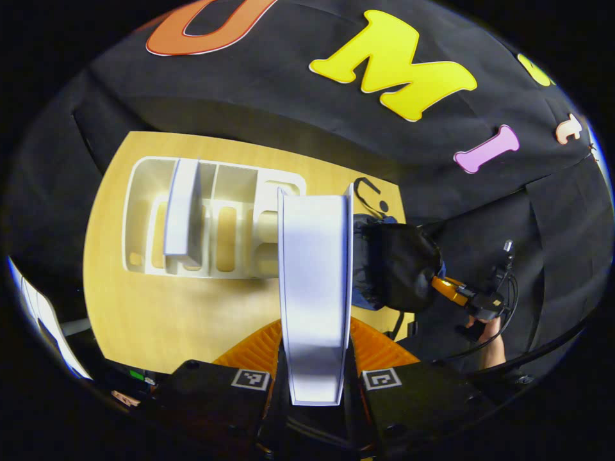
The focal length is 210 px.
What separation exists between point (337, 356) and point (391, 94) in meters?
0.51

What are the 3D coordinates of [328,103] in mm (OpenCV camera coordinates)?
(45, -333, 386)

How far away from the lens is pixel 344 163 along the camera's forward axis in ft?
2.23

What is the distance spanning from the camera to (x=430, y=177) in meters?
0.68

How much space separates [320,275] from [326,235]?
25mm

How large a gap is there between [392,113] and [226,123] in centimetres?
42.8

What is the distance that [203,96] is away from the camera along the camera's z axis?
333 millimetres

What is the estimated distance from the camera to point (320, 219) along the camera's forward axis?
0.351 ft

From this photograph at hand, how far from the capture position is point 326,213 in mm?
107

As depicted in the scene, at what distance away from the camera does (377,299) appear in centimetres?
58.9

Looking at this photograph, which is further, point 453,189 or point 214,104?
point 453,189

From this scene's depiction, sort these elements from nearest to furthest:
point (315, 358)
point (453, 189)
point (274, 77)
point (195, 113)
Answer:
point (315, 358) → point (274, 77) → point (195, 113) → point (453, 189)

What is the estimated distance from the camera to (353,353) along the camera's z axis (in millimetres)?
89

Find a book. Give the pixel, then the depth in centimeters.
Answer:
(314,282), 10.7 centimeters

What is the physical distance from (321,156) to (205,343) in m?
0.70

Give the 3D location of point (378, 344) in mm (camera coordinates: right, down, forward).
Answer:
(39, 73, 93)

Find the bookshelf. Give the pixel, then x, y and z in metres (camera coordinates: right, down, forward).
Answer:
[211,224], at (-0.232, -0.017, 0.459)

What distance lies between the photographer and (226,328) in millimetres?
416

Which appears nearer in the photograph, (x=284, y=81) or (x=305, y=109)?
(x=284, y=81)
